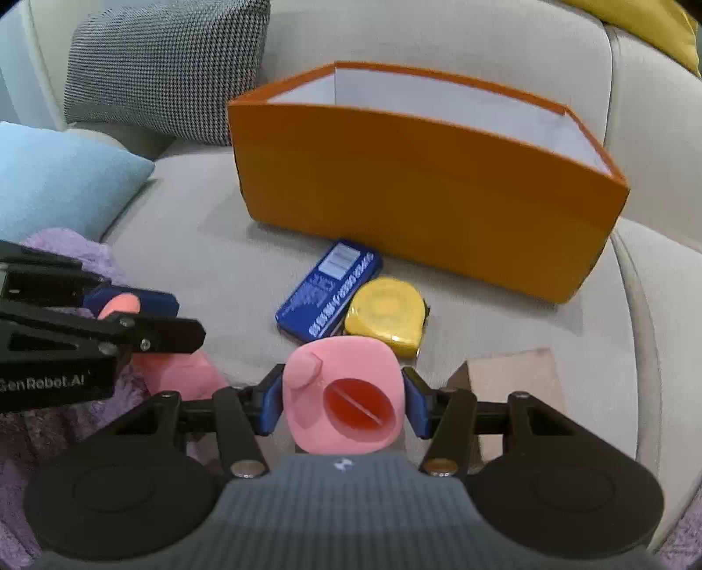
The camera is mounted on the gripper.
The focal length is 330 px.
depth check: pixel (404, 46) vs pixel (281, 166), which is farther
Pixel (404, 46).
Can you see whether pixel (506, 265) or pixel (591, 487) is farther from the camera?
Pixel (506, 265).
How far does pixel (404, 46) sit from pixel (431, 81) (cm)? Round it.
Around 8 cm.
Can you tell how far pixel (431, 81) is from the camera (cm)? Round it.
Around 31 cm.
